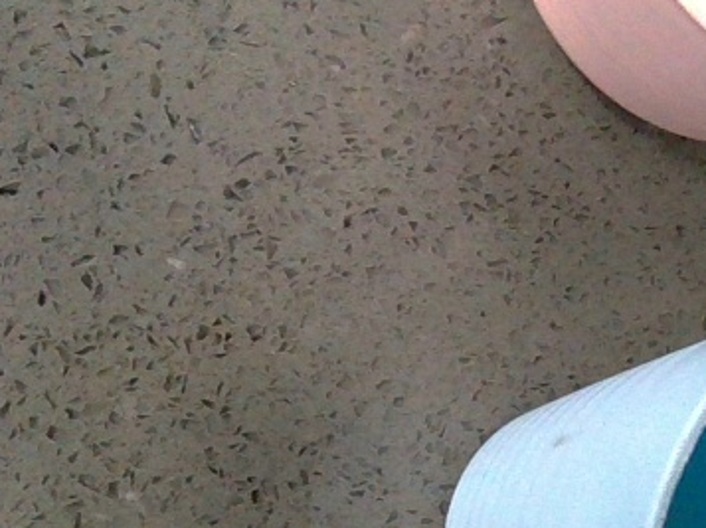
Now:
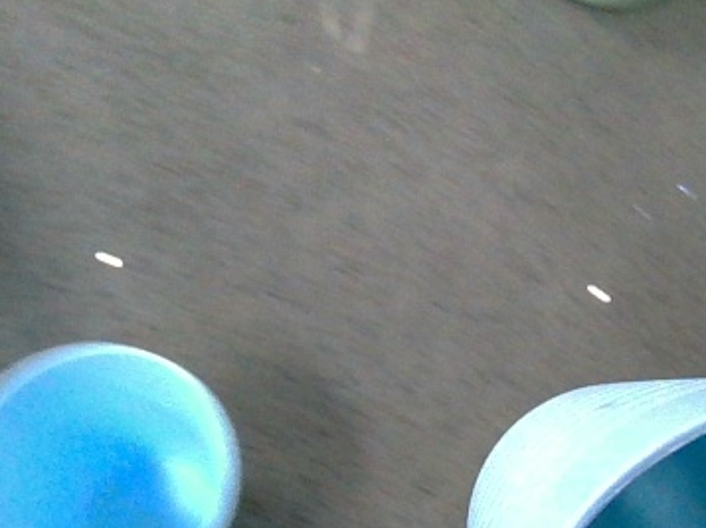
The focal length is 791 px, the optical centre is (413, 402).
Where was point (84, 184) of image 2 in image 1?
out of view
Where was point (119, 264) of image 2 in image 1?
out of view
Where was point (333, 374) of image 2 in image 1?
out of view
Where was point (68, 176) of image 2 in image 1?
out of view
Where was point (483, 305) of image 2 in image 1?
out of view
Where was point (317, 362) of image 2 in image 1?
out of view
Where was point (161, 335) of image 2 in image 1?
out of view
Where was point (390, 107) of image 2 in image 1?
out of view
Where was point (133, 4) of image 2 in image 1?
out of view
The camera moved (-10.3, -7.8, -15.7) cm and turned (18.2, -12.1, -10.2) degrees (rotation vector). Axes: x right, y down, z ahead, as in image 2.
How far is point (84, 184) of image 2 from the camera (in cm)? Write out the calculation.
Same point in image 1: out of view, so can't triangulate
Depth by eye: about 33.8 cm
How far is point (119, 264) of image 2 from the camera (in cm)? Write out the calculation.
Same point in image 1: out of view, so can't triangulate
Depth by eye: about 32.8 cm
